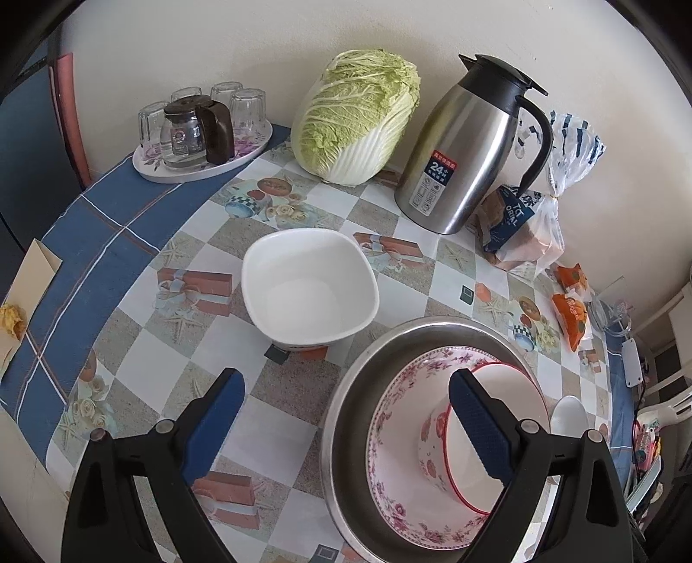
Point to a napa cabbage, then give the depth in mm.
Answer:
(359, 117), 257 mm

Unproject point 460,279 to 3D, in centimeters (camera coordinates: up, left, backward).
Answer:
(2.4, -15.5, -33.3)

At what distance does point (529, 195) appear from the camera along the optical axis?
0.979 ft

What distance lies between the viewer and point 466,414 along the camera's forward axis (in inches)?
3.67

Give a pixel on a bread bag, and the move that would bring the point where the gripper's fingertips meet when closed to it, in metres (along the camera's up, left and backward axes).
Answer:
[523,229], offset (0.128, -0.245, -0.165)

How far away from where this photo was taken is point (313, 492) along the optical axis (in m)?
0.178

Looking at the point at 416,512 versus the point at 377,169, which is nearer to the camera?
the point at 416,512

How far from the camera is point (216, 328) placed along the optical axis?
233 millimetres

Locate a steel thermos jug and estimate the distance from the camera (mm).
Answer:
(467, 147), 264 mm

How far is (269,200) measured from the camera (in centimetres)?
33.0

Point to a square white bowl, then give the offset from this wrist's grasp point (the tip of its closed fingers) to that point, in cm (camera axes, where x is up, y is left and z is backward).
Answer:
[309,288], offset (4.4, 3.6, -14.4)

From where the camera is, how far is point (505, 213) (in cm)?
32.6

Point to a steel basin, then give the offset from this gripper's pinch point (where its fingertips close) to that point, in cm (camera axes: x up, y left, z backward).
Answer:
(346, 411), offset (-4.2, -0.1, -3.8)

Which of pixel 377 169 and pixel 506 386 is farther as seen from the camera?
pixel 377 169

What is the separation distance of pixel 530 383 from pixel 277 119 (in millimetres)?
588

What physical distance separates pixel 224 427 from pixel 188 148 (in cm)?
39.6

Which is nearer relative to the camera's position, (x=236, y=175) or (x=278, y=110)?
(x=236, y=175)

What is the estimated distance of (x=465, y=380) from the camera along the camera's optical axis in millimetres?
98

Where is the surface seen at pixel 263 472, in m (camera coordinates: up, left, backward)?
(-0.145, 0.068, -0.179)

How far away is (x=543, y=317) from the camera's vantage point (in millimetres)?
343

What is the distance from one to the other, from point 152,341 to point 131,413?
75 millimetres

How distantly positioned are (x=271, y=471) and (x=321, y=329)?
0.140 metres

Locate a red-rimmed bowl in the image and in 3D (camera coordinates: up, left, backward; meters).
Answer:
(515,386), at (-0.069, -0.134, -0.170)
